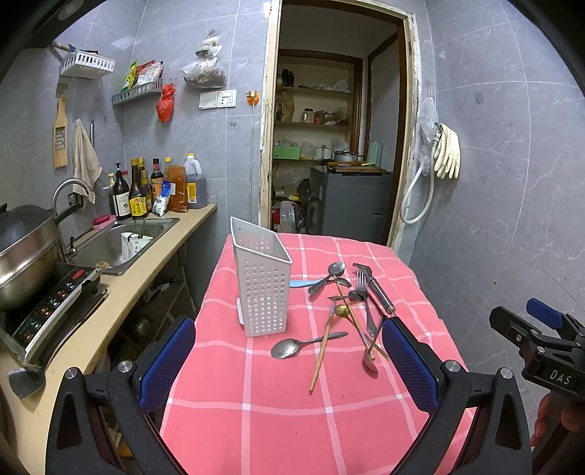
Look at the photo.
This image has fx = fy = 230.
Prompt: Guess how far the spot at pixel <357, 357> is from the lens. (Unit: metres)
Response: 0.314m

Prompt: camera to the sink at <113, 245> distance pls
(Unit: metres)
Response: 0.727m

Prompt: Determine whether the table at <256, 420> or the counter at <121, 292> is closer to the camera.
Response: the table

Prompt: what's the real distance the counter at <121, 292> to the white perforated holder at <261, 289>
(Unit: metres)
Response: 0.346m

